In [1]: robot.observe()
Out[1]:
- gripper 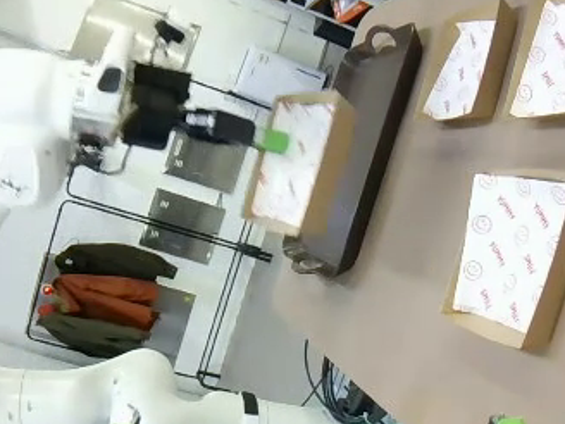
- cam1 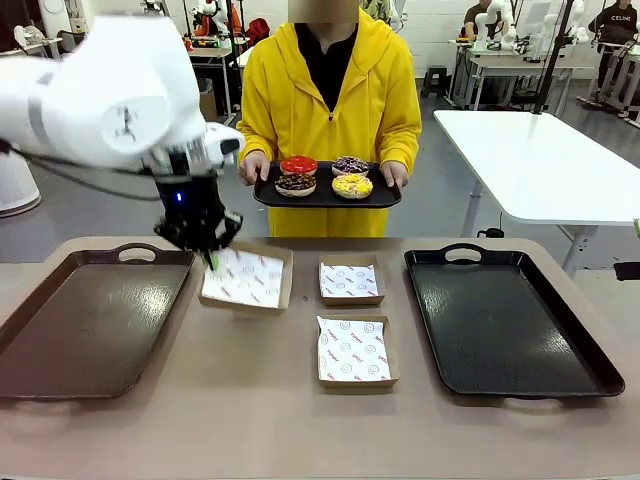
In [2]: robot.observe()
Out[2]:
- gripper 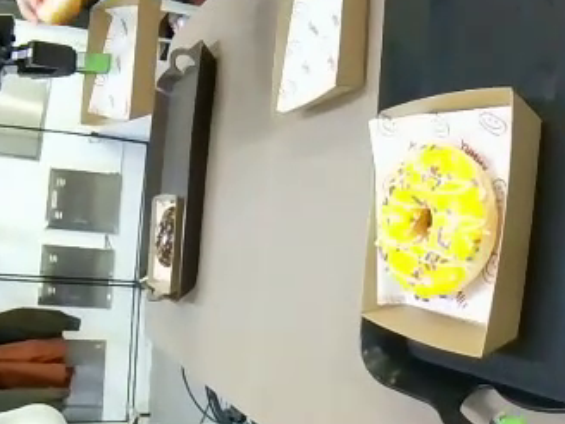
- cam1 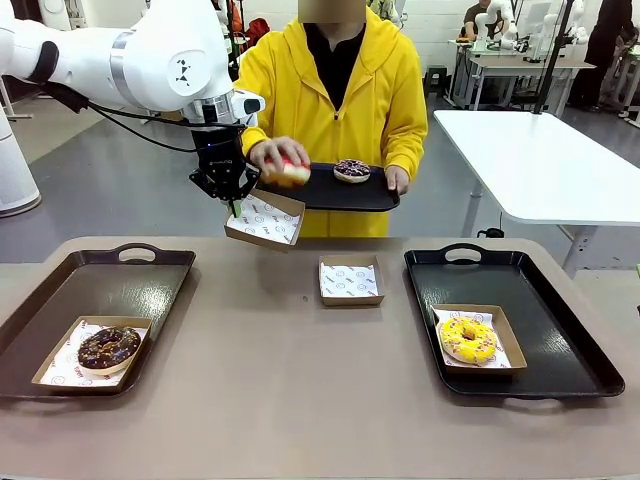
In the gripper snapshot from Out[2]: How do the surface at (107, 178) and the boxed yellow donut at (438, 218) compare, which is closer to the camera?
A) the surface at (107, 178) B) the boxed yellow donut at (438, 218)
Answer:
B)
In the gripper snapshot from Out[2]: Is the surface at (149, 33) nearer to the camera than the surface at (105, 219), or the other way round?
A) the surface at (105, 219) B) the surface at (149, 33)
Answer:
B)
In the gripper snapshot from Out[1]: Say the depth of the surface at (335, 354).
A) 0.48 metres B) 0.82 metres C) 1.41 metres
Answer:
B)
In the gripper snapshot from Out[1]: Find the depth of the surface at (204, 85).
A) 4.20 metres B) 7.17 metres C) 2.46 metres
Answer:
A)
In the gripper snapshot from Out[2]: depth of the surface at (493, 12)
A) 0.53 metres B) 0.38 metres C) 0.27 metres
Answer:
B)
